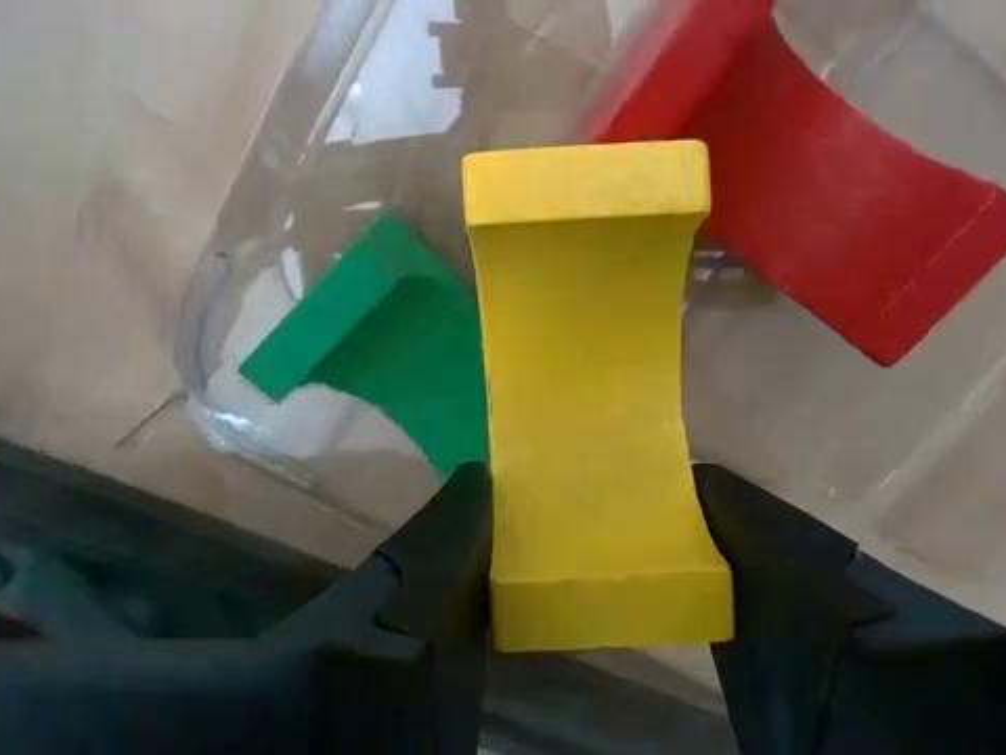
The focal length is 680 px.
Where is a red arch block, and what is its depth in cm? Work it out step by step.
Pixel: (824, 200)
Opposite edges: (657, 53), (958, 300)
Size in pixels = √((958 − 657)² + (300 − 53)²) = 389 px
Real size ≈ 6.0 cm
Distance from the camera = focal length × real size / size in pixels = 680 × 6.0 / 389 = 10.5 cm
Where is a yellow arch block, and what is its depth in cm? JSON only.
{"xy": [596, 395], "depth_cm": 9.0}
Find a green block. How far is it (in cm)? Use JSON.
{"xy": [372, 344], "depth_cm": 13.0}
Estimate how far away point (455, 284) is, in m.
0.13
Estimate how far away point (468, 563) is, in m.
0.07
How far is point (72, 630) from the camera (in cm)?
15.0
